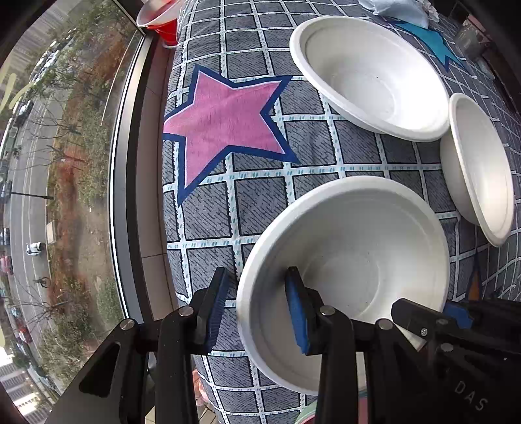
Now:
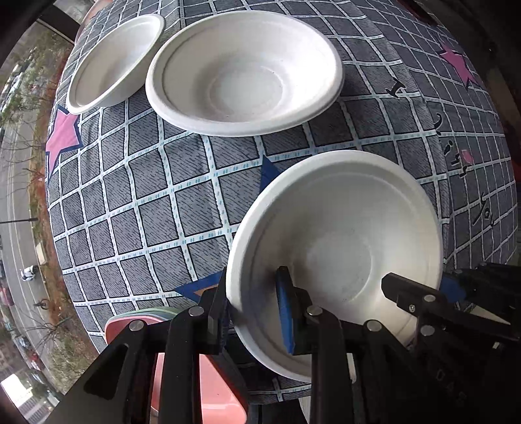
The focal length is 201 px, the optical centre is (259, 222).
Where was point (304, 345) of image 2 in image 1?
on the gripper
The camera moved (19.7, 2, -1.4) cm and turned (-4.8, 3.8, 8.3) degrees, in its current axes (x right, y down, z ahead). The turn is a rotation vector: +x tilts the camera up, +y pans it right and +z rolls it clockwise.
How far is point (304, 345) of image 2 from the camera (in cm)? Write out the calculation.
Same point in image 1: it moves with the camera, so can't triangulate
Depth by eye ≈ 6.3 cm
